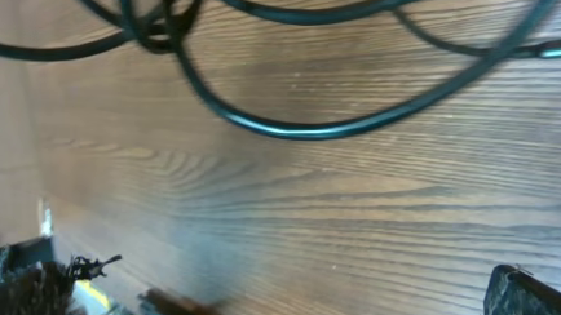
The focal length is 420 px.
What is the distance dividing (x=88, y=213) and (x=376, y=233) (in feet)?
1.837

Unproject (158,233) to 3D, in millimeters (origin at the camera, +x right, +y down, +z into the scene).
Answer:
(-159, 98, 554)

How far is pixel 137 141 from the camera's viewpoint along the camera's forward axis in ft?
1.802

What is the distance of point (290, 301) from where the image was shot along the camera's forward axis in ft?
1.315

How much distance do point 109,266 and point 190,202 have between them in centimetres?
29.6

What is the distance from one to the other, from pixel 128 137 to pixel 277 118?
0.282 m

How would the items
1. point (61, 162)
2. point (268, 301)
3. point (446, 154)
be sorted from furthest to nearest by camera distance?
point (61, 162) → point (268, 301) → point (446, 154)

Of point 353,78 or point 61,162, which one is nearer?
point 353,78

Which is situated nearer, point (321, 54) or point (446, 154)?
point (446, 154)

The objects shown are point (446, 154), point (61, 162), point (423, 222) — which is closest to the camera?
point (446, 154)

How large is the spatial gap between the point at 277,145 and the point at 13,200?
0.688 meters

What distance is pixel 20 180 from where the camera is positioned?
82.7 cm

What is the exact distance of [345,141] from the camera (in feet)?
1.058

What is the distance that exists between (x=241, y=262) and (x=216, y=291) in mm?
67

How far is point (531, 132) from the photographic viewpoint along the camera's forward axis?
233 mm

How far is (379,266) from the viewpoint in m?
0.323

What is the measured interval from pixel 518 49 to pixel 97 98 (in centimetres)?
55.5

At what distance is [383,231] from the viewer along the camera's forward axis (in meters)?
0.314

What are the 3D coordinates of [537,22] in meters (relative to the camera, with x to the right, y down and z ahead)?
(0.138, -0.073, 0.219)

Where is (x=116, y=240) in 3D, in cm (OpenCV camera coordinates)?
(-25.0, 12.7, 65.1)

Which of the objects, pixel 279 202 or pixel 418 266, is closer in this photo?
pixel 418 266

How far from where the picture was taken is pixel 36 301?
8.2 centimetres

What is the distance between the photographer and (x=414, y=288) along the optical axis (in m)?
0.305
